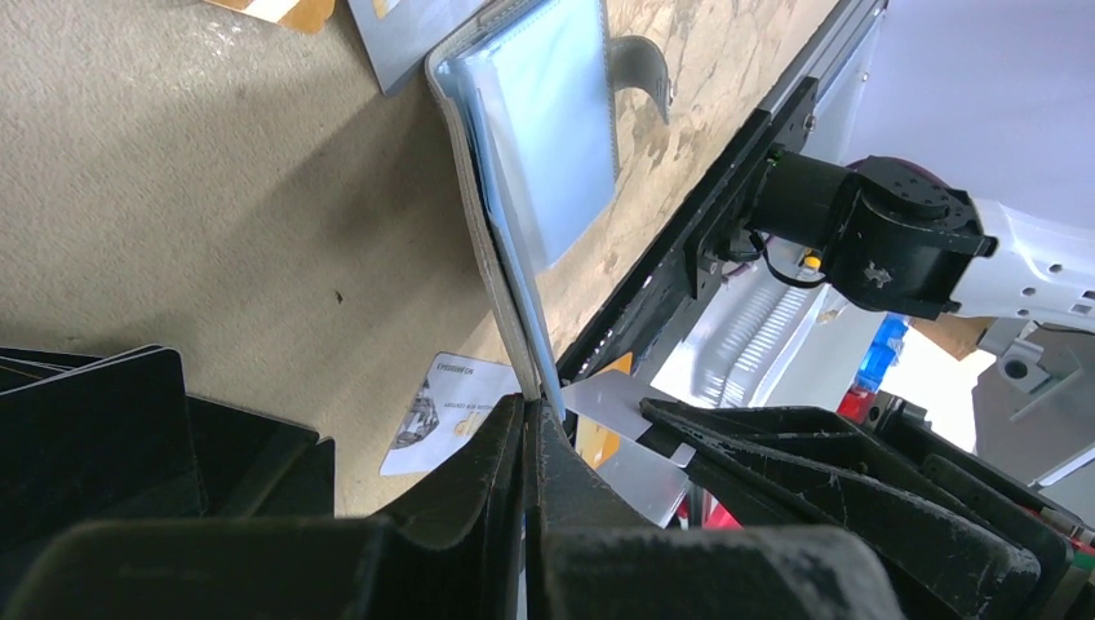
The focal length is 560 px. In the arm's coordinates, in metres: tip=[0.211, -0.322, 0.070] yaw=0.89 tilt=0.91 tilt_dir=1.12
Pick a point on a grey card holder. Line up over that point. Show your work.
Grey card holder: pixel (530, 70)
Spot straight below the gripper: (377, 314)
Offset right in the image ≈ 0.059 m
Offset up in the image ≈ 0.065 m
Image right, in the arm's axes = (cos(yaw), sin(yaw)) = (cos(0.89), sin(0.89)) = (0.629, 0.777)
Image up, in the arm's axes = (-sin(yaw), cos(yaw)) = (-0.777, 0.629)
Move = offset right × image right + offset up × image up = 0.059 × (0.629, 0.777) + 0.065 × (-0.777, 0.629) = (-0.013, 0.087) m
Goal = tip + move = (0.211, -0.322) + (-0.013, 0.087) = (0.198, -0.235) m
Length of the move = √((-0.013)² + 0.087²) = 0.088 m
Lined up to begin with (within 0.02 m)? 0.088 ≥ 0.02, so no
